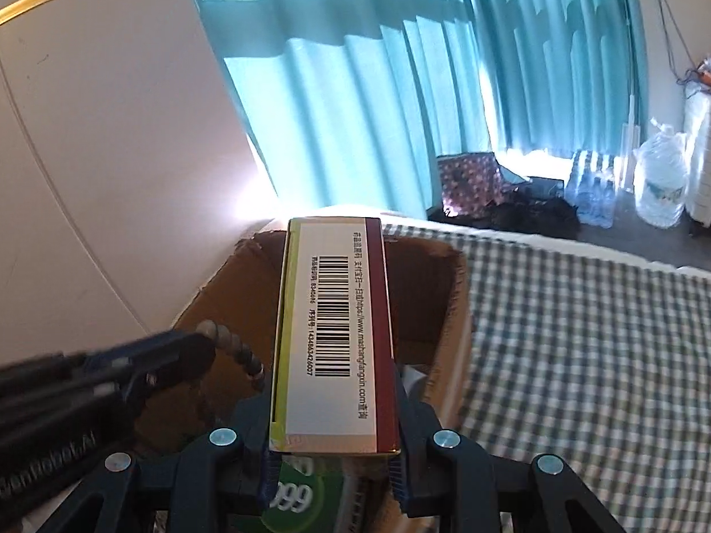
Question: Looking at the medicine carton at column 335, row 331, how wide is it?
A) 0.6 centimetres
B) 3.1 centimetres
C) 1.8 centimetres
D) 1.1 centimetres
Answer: B

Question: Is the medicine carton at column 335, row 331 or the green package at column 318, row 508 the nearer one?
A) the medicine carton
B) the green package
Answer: A

